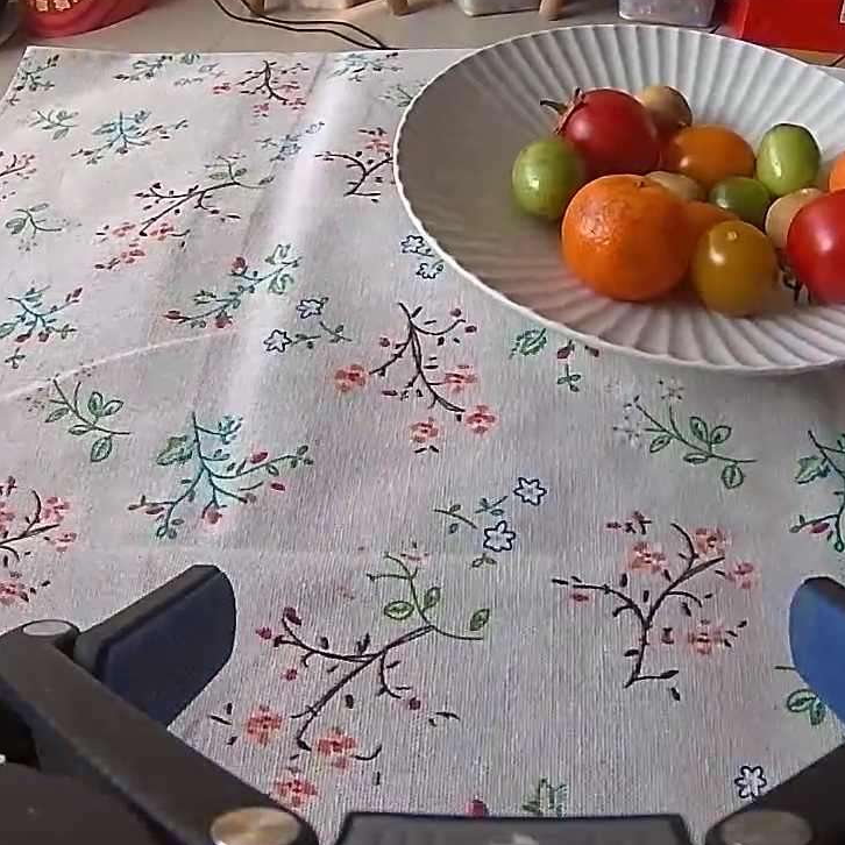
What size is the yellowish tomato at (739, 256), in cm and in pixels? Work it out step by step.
Real size ≈ 3.0 cm
Edge pixels: (725, 315), (748, 222)
Size in the image = sqrt((748 - 725)^2 + (315 - 222)^2) = 96 px
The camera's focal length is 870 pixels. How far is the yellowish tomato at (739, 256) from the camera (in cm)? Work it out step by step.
Depth = focal length * real size / size in the image = 870 * 3.0 / 96 = 27.2 cm
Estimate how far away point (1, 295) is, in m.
0.301
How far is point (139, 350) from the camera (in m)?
0.281
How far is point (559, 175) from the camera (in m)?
0.296
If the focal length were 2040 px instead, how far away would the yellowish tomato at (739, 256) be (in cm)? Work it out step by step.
Depth = focal length * real size / size in the image = 2040 * 3.0 / 96 = 63.8 cm
